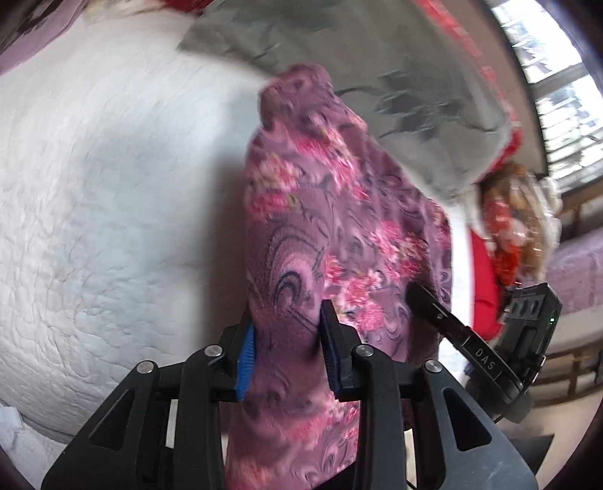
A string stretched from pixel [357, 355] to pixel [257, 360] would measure 0.045 m.
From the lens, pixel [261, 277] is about 0.099 m away.
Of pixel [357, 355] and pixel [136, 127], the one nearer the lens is pixel [357, 355].
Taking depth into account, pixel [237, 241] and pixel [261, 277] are 0.075 m apart.
